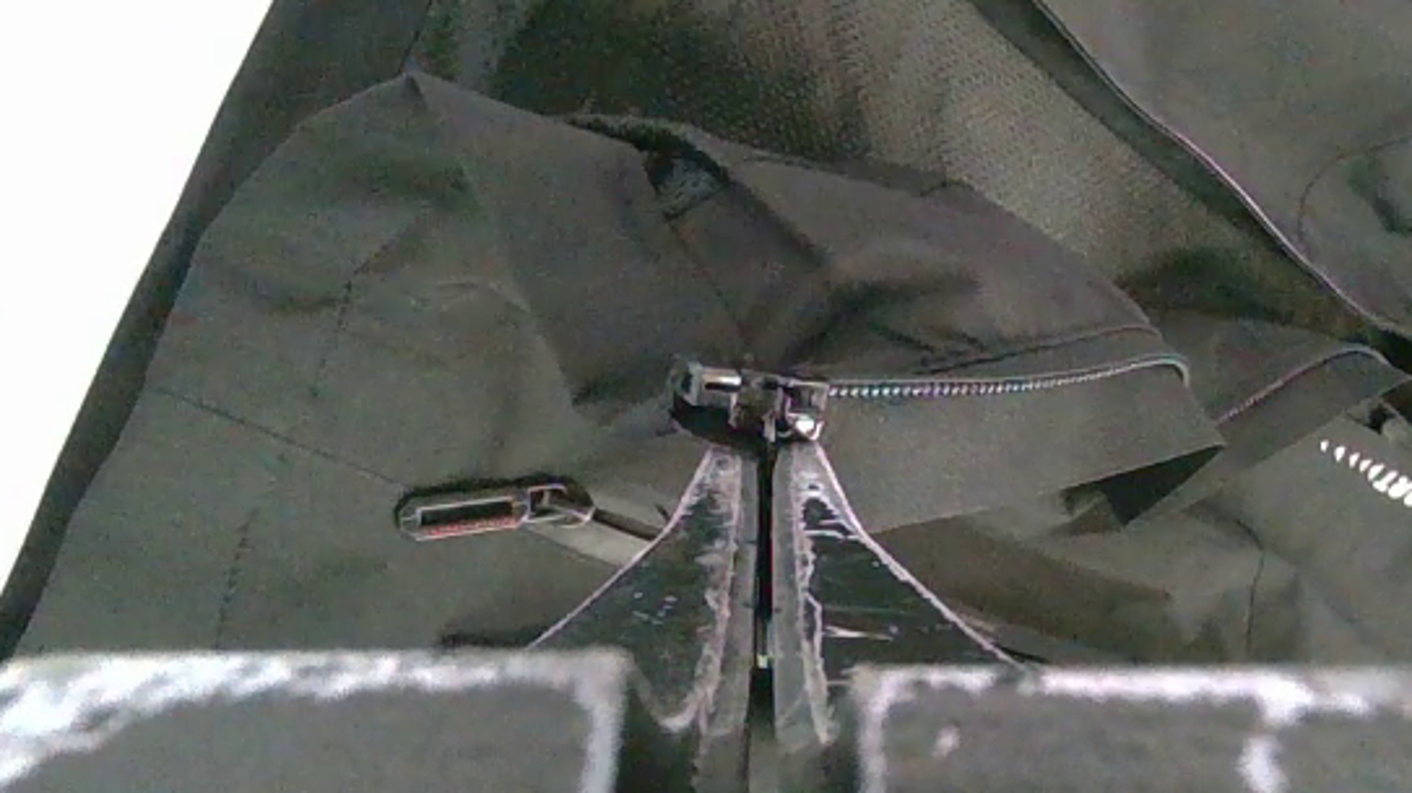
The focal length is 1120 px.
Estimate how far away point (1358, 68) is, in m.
0.348
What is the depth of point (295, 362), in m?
0.208
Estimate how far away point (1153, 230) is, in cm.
34.5
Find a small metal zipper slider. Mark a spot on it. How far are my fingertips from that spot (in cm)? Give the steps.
Where the fingertips would meet: at (764, 457), depth ≈ 14.9 cm
Small metal zipper slider: at (440, 516), depth ≈ 22.4 cm
Ahead = object depth - fingertip depth = 22.4 - 14.9 = 7.5 cm
Right of the fingertips ≈ -6.6 cm
Down from the fingertips ≈ 2.1 cm
Total distance = √(ahead² + right² + down²) = √(7.5² + (-6.6)² + 2.1²) = 10.2 cm
